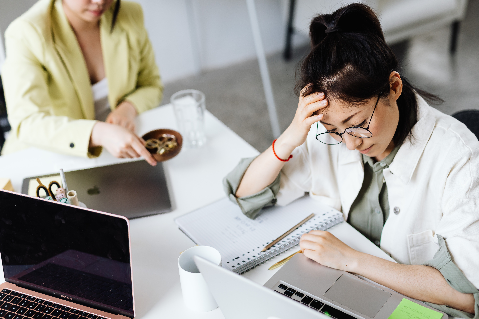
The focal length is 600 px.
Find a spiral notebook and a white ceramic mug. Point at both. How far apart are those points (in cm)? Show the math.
Spiral notebook: at (255, 231), depth ≈ 109.8 cm
White ceramic mug: at (196, 279), depth ≈ 92.2 cm
Difference in the image plane ≈ 11.0 cm
Depth difference = 109.8 - 92.2 = 17.6 cm
Distance = √(difference in the image plane² + depth difference²) = √(11.0² + 17.6²) = 20.8 cm
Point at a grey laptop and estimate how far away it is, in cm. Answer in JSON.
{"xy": [116, 188], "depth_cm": 120.9}
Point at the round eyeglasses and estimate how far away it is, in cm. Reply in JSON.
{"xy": [349, 130], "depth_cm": 102.6}
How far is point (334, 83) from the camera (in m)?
0.989
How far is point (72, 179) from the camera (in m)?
1.235
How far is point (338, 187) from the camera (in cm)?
118.8
